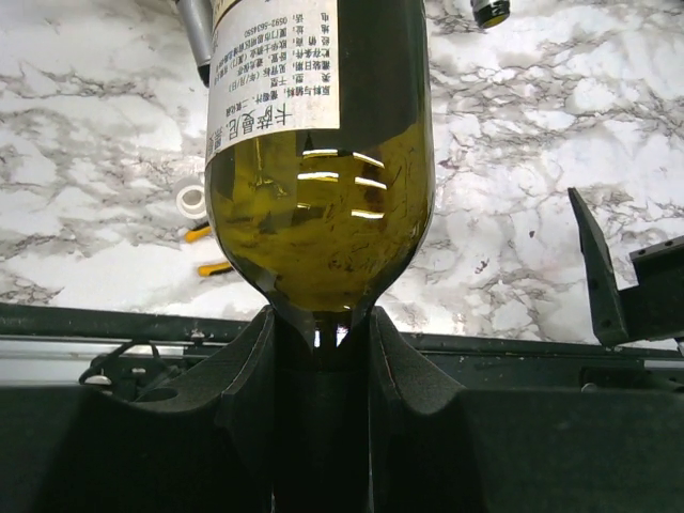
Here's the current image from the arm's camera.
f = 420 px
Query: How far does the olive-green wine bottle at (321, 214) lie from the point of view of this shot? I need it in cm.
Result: 10.7 cm, roughly.
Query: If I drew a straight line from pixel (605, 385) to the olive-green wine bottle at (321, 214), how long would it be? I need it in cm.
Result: About 62.3 cm, straight-line.
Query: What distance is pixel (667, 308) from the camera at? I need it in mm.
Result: Depth: 307 mm.
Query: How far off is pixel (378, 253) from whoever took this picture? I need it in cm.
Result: Close to 11.5 cm.
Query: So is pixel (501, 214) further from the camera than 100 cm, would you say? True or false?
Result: false
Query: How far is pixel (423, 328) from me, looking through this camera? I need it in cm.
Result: Estimated at 51.7 cm.
